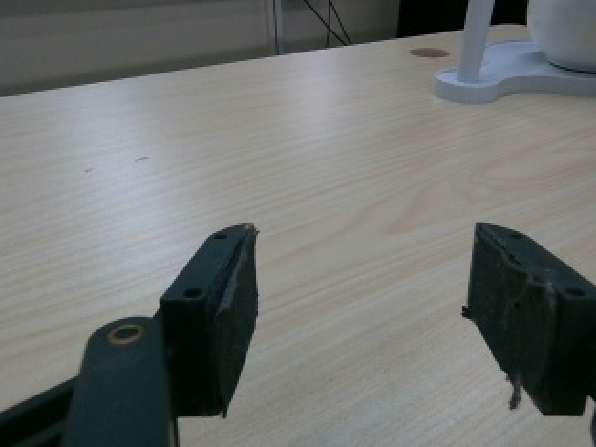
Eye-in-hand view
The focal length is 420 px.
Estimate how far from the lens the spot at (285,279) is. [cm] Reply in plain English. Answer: In camera coordinates, the spot at (285,279) has a depth of 18.3cm.
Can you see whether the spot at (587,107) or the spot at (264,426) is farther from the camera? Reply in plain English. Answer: Depth comparison of the spot at (587,107) and the spot at (264,426): the farther is the spot at (587,107).
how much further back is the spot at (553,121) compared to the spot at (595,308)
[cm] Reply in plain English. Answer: Relative to the spot at (595,308), the spot at (553,121) is further back by 25.1cm.
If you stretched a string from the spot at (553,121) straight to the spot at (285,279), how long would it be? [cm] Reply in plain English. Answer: The 3D distance between the spot at (553,121) and the spot at (285,279) comes to 26.9cm.
